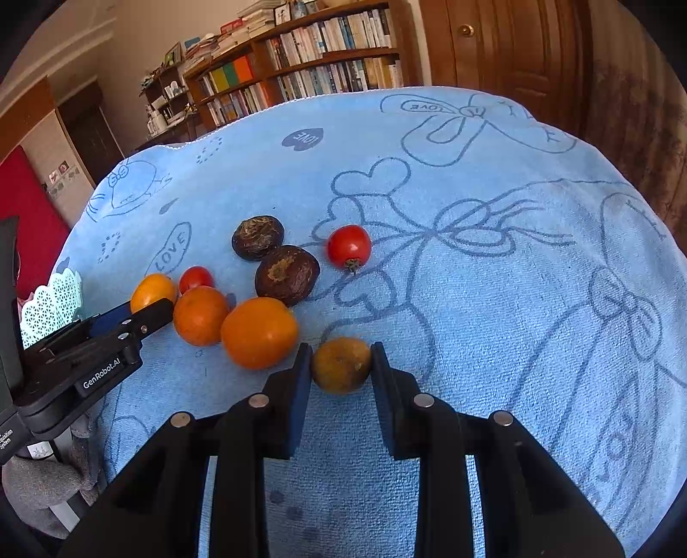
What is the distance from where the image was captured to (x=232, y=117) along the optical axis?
5.019 feet

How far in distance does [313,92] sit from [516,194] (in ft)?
4.608

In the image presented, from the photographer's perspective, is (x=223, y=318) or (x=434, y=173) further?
(x=434, y=173)

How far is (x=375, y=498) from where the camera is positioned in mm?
86

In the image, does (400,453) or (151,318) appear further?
(151,318)

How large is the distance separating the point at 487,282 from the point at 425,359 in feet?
0.205

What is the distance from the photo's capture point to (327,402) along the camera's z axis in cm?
12.0

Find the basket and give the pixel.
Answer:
[51, 301]

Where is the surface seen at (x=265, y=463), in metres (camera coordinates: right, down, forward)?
(-0.037, 0.088, 0.104)

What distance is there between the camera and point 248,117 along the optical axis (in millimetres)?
413

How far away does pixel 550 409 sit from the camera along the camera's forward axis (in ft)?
0.284

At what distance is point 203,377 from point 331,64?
1423 millimetres

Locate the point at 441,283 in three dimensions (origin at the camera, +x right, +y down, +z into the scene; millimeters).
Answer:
(59, 0, 146)

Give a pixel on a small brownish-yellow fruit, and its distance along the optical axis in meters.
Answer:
(341, 365), 0.107 meters

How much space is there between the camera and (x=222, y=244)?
218mm

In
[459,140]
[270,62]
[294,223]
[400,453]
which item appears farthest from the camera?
[270,62]

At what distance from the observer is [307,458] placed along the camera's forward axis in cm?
10.4

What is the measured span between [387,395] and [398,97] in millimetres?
453

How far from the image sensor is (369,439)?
0.105 metres
